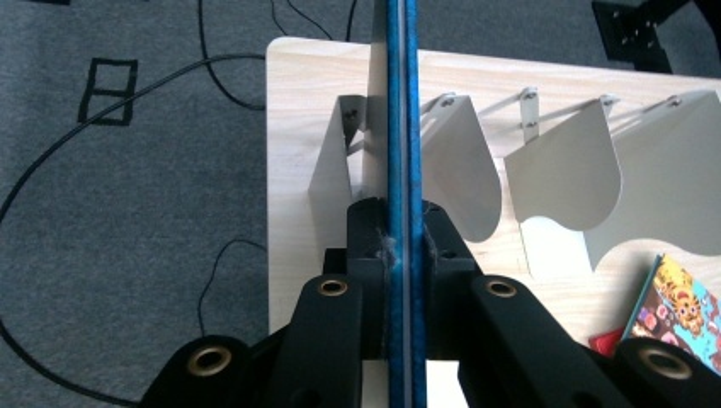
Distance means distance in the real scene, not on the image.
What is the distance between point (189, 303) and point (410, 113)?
3.164ft

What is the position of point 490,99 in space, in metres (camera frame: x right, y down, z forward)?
(0.164, -0.133, 0.465)

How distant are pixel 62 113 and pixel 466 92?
105.3 centimetres

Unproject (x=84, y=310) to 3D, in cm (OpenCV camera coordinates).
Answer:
(-64.8, 24.8, 85.8)

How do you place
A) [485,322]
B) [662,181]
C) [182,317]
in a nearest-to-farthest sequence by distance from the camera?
[485,322], [662,181], [182,317]

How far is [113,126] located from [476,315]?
116.6 cm

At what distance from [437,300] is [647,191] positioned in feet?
1.296

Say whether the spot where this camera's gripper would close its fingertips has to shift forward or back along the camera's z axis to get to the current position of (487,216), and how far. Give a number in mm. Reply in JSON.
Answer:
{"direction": "forward", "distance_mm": 169}

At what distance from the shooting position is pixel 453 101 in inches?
10.51

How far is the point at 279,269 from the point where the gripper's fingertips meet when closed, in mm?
255

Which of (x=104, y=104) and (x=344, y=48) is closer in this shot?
(x=344, y=48)

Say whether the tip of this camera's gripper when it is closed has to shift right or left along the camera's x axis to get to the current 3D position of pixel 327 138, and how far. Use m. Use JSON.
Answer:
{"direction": "left", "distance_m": 0.034}

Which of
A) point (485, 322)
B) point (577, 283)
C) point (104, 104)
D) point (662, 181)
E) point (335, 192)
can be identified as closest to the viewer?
point (485, 322)

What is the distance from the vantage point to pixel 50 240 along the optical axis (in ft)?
2.884

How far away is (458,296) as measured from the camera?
0.253 feet

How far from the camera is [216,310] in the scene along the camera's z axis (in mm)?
920

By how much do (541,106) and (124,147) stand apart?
0.994 meters

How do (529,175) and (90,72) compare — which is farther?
(90,72)

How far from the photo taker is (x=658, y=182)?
1.160ft

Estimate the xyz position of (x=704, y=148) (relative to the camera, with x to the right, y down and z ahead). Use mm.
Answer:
(296, -48, 315)

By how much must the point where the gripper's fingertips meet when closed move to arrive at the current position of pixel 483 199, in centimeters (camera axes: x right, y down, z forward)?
(8.5, -1.1, 16.9)

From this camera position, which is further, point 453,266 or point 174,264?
point 174,264

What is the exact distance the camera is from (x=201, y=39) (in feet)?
3.641

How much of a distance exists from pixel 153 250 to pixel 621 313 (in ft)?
3.152

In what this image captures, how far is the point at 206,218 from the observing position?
97.2cm

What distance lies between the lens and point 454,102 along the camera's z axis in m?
0.268

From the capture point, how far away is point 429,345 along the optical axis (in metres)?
0.080
